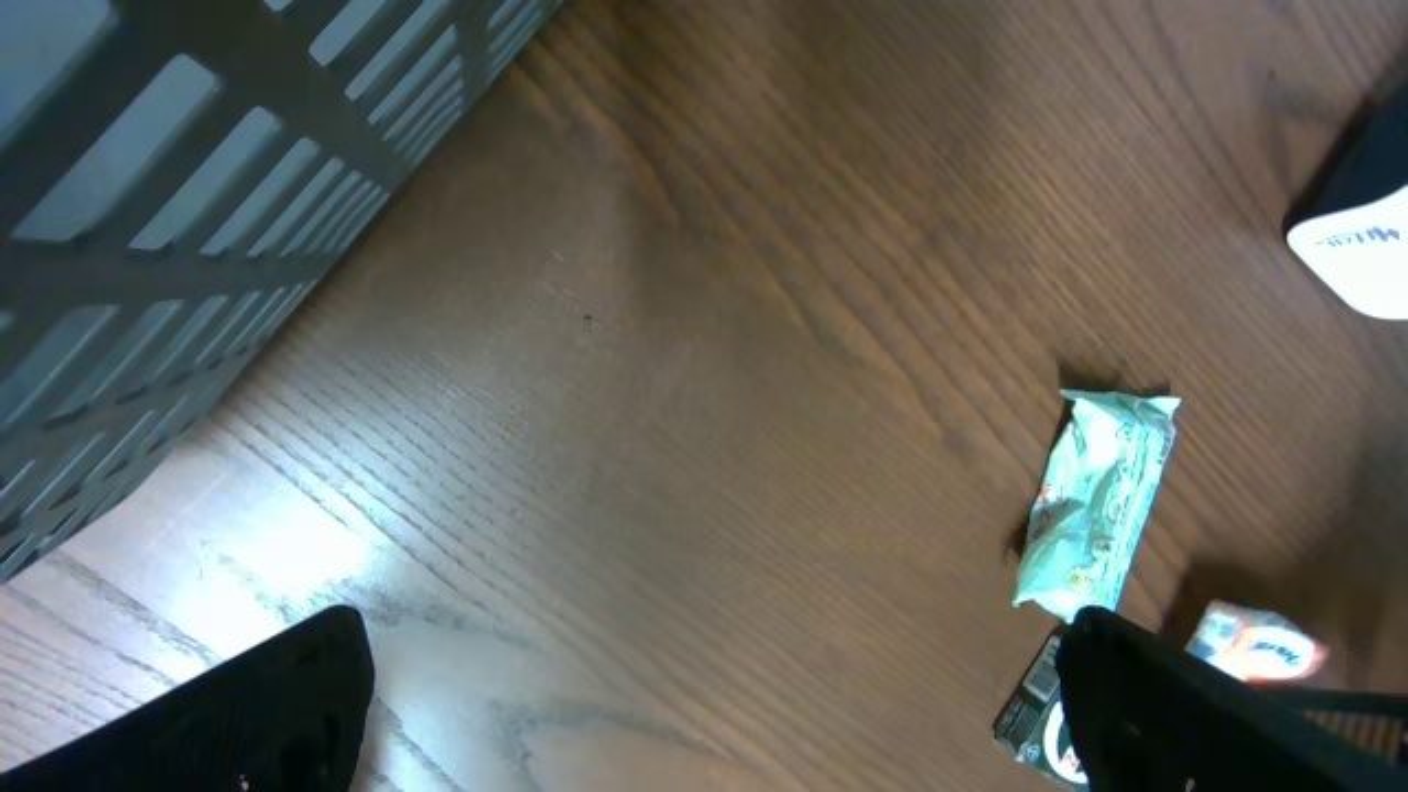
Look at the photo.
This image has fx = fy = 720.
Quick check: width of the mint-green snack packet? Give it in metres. 0.049 metres
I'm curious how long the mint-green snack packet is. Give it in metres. 0.110 metres
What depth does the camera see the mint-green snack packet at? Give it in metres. 0.334 metres
